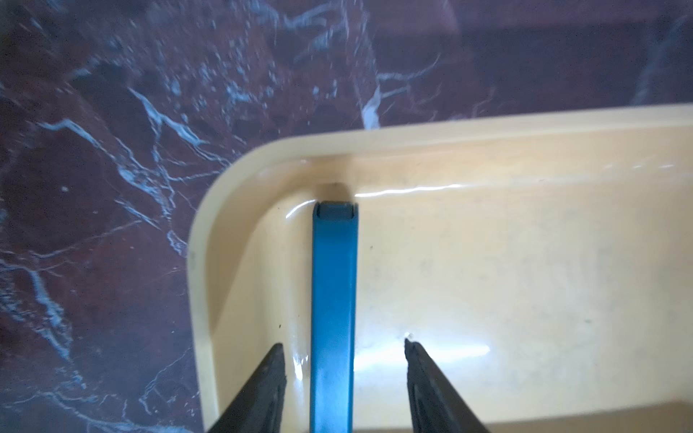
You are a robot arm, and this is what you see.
Prompt: Tell me how far into the scene the orange-yellow storage box at (202,232) sits, measured from the camera. I need it in centimeters.
Response: 9.9 centimetres

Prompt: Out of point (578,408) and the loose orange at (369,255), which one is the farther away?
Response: This photo doesn't show any loose orange.

Prompt: How far is point (626,370) from me, looking through this camera, in centimeters?
Response: 18.4 centimetres

